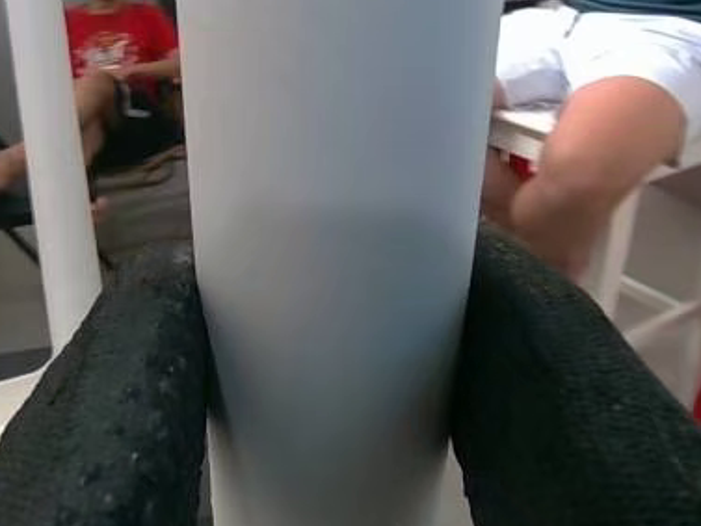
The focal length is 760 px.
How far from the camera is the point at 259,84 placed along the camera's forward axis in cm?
6.9

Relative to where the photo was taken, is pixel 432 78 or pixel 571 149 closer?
pixel 432 78

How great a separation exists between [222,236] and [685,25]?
1249mm

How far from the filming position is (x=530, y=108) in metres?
1.292

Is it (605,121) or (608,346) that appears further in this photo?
(605,121)

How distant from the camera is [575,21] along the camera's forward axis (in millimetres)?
1261

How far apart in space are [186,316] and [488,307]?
0.103ft

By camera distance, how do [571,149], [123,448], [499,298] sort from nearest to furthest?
[123,448], [499,298], [571,149]

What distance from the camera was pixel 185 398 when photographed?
2.77 inches

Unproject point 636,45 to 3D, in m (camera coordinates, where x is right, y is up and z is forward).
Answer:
(0.417, 0.320, 1.128)

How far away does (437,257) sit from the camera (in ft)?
0.253

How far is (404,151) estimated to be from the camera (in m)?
0.071

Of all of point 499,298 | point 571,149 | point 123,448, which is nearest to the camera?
point 123,448

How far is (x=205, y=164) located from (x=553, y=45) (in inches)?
50.02

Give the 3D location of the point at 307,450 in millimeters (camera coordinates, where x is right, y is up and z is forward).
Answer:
(-5, -20, 85)

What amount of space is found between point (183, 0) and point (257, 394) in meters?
0.042

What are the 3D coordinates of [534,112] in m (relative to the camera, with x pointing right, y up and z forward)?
(0.306, 0.254, 1.287)

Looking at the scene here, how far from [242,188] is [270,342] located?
1.7 cm

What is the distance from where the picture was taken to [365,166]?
7.1 centimetres

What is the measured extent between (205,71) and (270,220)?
0.052 ft

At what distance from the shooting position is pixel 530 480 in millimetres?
69

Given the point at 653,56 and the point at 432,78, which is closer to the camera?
the point at 432,78

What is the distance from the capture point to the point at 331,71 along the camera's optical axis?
6.7 centimetres
